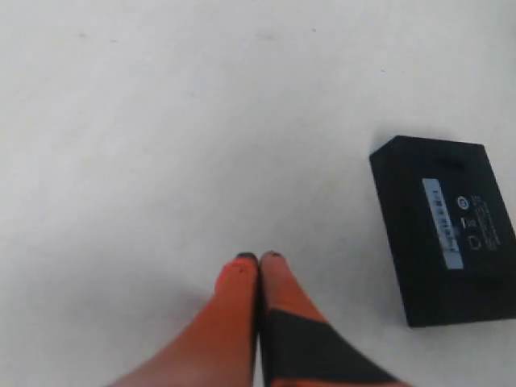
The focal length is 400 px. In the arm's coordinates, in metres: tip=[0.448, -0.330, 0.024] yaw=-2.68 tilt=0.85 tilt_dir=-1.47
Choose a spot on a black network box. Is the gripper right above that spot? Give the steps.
Black network box: at (452, 241)
Going straight down, the gripper lands at: (225, 296)
Gap right in the picture ≈ 0.090 m
Gap up in the picture ≈ 0.023 m
Picture right, in the arm's axes = (cos(yaw), sin(yaw)) = (cos(-2.68), sin(-2.68)) = (-0.895, -0.445)
Picture up, in the arm's axes = (-sin(yaw), cos(yaw)) = (0.445, -0.895)
Move = gap right · picture right + gap up · picture up = 0.090 · (-0.895, -0.445) + 0.023 · (0.445, -0.895) = (-0.070, -0.061) m
Target = tip + move = (0.448, -0.330) + (-0.070, -0.061) = (0.378, -0.391) m
Distance to move = √((-0.070)² + (-0.061)²) = 0.093 m
Lined up (within 0.02 m)? 0.093 ≥ 0.02, so no
